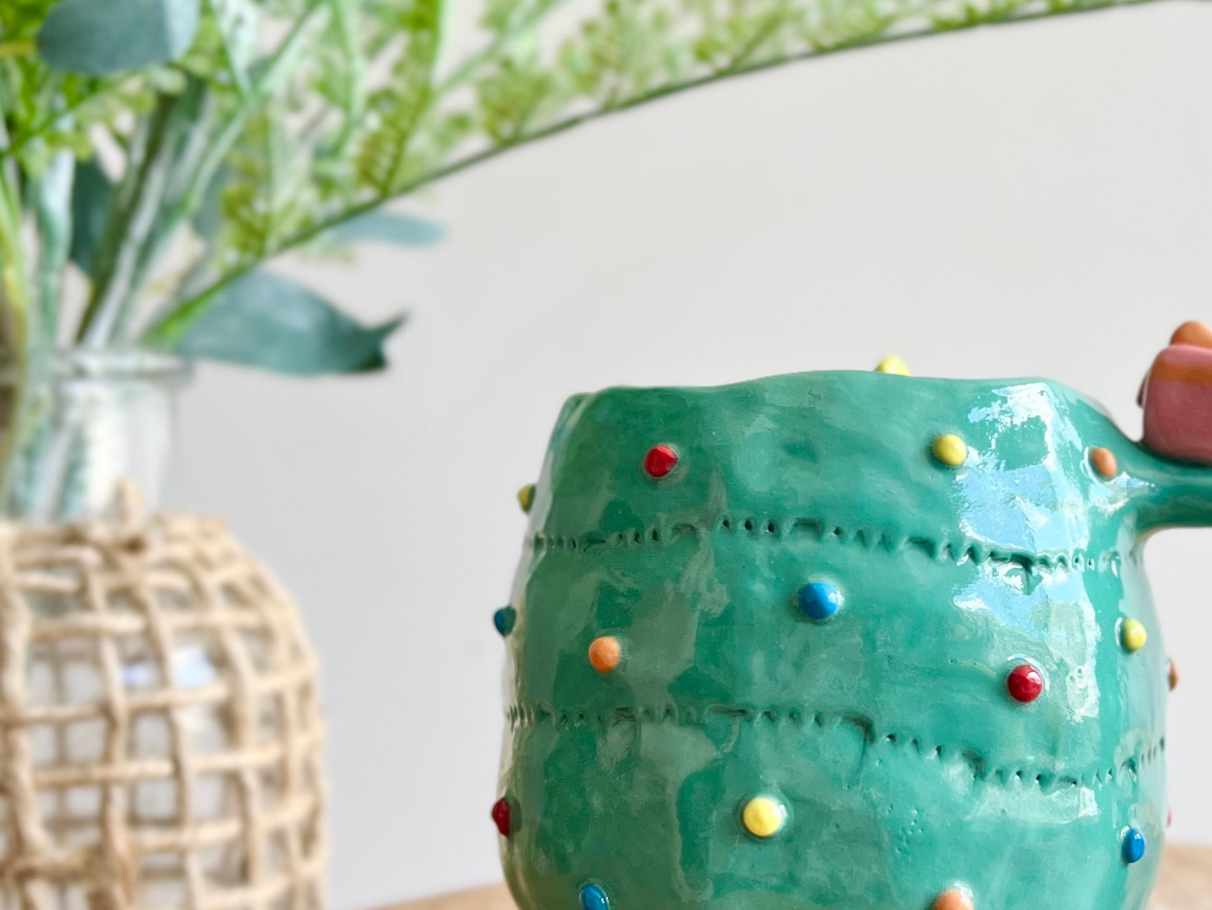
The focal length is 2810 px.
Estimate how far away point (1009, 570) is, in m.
0.377
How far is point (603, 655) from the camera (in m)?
0.373
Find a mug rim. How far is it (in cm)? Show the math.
Location: (859, 376)
Endpoints: (568, 396), (1115, 411)
Size in pixels = sqrt((1115 - 568)**2 + (411 - 396)**2) = 547 px
Physical size ~ 7.4 cm
Depth = focal length * physical size / size in pixels = 2810 * 7.4 / 547 = 38.0 cm
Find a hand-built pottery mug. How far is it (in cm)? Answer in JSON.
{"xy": [910, 702], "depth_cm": 36.8}
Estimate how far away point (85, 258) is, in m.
0.530
